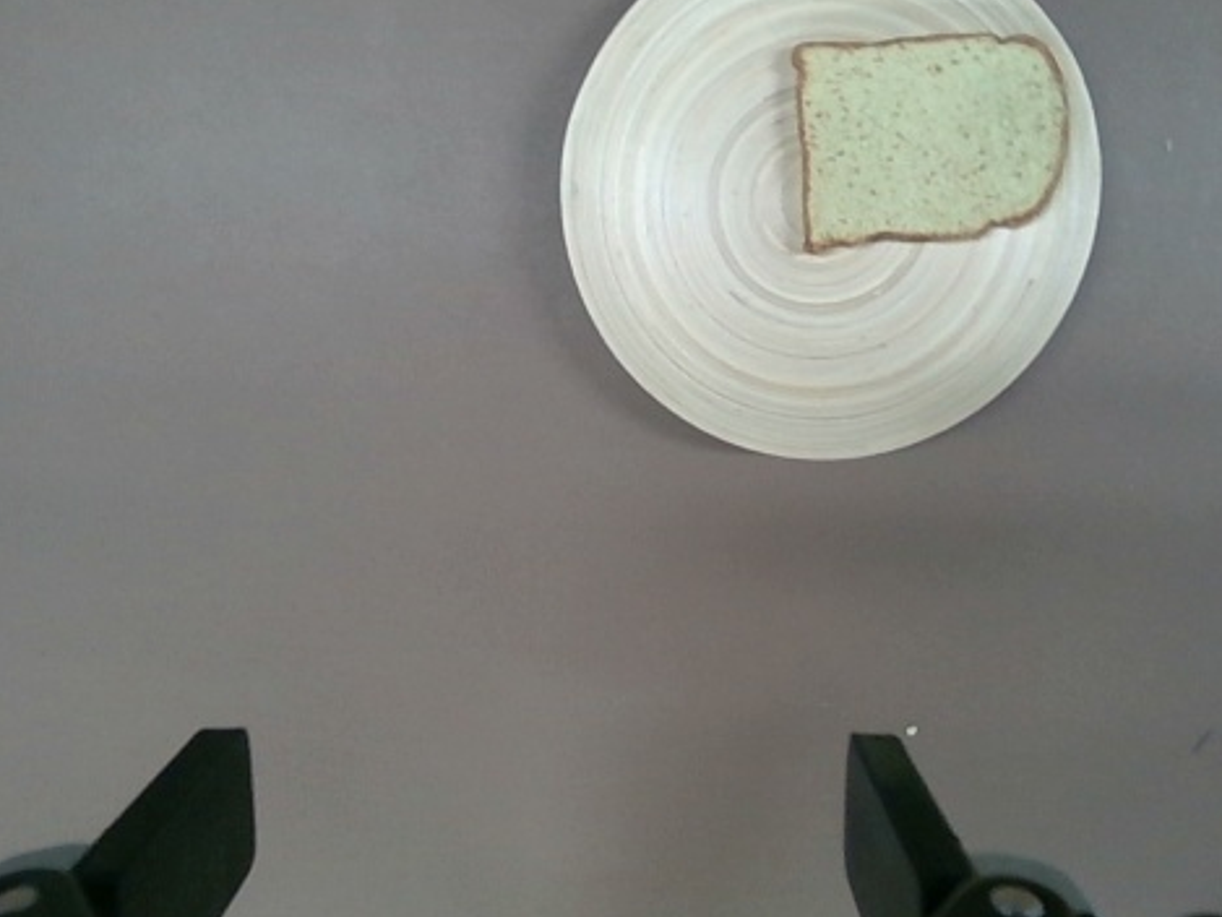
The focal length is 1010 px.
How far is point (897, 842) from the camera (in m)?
0.120
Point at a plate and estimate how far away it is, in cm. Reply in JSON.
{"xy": [736, 274], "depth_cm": 60.5}
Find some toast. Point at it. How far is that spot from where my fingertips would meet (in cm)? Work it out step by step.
Where the fingertips would meet: pixel (549, 794), depth: about 16.4 cm
Toast: pixel (928, 141), depth: about 56.6 cm
Ahead = object depth - fingertip depth = 56.6 - 16.4 = 40.2 cm
Right of the fingertips: about 18.8 cm
Down from the fingertips: about -21.4 cm
Straight-line distance = sqrt(ahead^2 + right^2 + down^2) = sqrt(40.2^2 + 18.8^2 + (-21.4)^2) = 49.3 cm
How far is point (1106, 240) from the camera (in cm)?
61.0
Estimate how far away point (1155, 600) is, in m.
0.638
